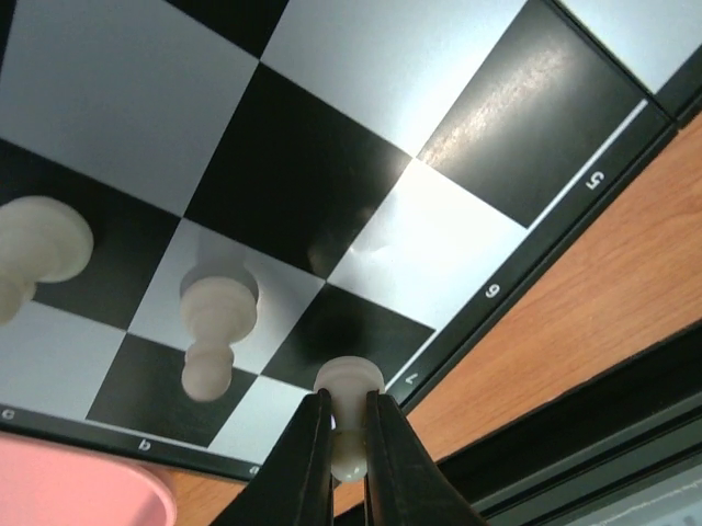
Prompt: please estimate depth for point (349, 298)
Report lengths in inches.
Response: 3.7 inches from the camera.

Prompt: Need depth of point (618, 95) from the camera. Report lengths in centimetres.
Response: About 7.8 centimetres from the camera.

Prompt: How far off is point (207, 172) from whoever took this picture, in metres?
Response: Approximately 0.076 metres.

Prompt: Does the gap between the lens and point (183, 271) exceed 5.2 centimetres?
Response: yes

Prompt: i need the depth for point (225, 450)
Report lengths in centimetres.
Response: The depth is 11.8 centimetres.

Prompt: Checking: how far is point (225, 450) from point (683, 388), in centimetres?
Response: approx 17.2 centimetres

